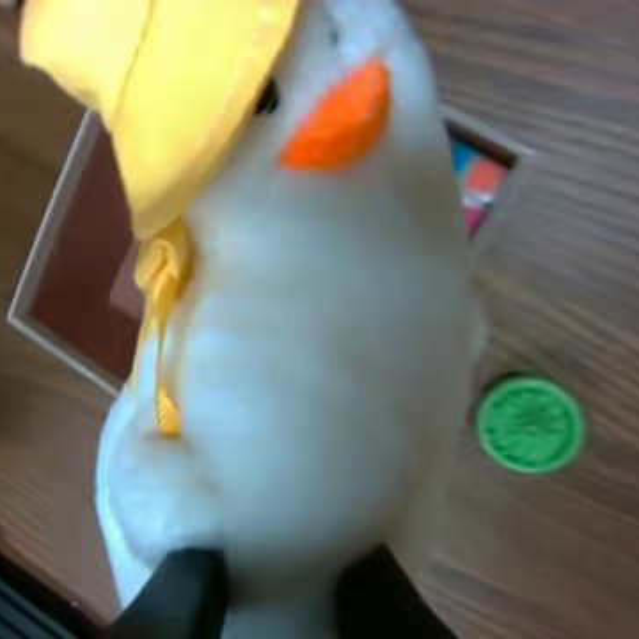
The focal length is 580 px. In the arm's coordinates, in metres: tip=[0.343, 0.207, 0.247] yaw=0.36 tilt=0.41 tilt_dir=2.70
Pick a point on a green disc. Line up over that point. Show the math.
Green disc: pixel (531, 418)
Going straight down, the gripper lands at: (274, 528)
Error right in the picture: about 0.069 m
Error up in the picture: about -0.045 m (measured parallel to the ground, though from here the point appears above the landing spot)
Picture right, in the arm's axes = (cos(yaw), sin(yaw)) = (cos(0.36), sin(0.36)) = (0.936, 0.352)
Picture up, in the arm's axes = (-sin(yaw), cos(yaw)) = (-0.352, 0.936)
Move = error right * picture right + error up * picture up = 0.069 * (0.936, 0.352) + (-0.045) * (-0.352, 0.936) = (0.080, -0.018) m
Goal = tip + move = (0.343, 0.207) + (0.080, -0.018) = (0.423, 0.189) m
Distance to move = sqrt(0.080^2 + (-0.018)^2) = 0.082 m
Lined up already (within 0.02 m)? 0.082 >= 0.02, so no
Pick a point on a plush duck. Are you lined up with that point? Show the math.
Plush duck: pixel (277, 444)
Going straight down, the gripper lands at: (274, 528)
Error right in the picture: about 0.004 m
Error up in the picture: about 0.019 m
Picture right, in the arm's axes = (cos(yaw), sin(yaw)) = (cos(0.36), sin(0.36)) = (0.936, 0.352)
Picture up, in the arm's axes = (-sin(yaw), cos(yaw)) = (-0.352, 0.936)
Move = error right * picture right + error up * picture up = 0.004 * (0.936, 0.352) + 0.019 * (-0.352, 0.936) = (-0.003, 0.019) m
Goal = tip + move = (0.343, 0.207) + (-0.003, 0.019) = (0.340, 0.226) m
Distance to move = sqrt((-0.003)^2 + 0.019^2) = 0.019 m
Lined up (within 0.02 m)? 0.019 < 0.02, so yes
